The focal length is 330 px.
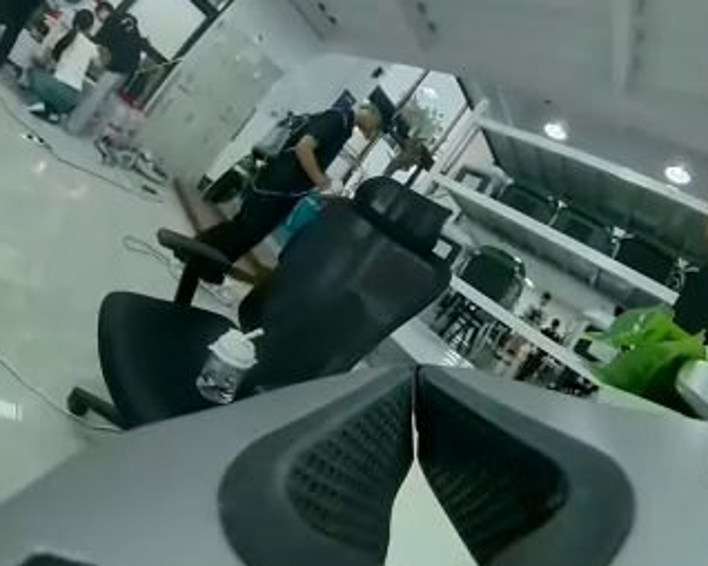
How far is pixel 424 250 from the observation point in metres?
0.989

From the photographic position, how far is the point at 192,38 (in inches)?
132.22

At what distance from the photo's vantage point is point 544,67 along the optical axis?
2.159 meters

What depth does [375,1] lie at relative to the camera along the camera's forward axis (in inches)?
108.47

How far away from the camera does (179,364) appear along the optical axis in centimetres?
84.5

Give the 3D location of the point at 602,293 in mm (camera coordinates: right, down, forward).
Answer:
(1415, 123, 1663)

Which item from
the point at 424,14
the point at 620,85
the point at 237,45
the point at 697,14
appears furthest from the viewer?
the point at 237,45

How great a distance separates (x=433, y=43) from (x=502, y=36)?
0.903m

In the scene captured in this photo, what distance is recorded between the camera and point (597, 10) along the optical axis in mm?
1316

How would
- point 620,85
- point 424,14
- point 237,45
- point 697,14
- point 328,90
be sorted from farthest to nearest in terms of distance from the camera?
point 328,90
point 237,45
point 424,14
point 620,85
point 697,14

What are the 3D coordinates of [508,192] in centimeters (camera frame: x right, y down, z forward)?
(83.8, -47.0, 165.7)

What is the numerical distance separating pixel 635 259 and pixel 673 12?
4.945 ft

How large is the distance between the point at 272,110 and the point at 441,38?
246.3 cm

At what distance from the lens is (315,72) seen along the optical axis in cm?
423.9

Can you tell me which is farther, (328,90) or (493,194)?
(328,90)

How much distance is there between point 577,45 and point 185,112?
4.094m

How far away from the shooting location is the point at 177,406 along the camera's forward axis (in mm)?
727

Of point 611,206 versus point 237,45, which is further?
point 237,45

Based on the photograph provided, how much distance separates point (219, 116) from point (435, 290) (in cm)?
394.0

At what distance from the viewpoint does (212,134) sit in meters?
3.823

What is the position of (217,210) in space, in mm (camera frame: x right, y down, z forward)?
(-1603, -784, 3807)

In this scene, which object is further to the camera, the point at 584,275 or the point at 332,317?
the point at 584,275

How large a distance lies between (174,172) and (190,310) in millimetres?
3545
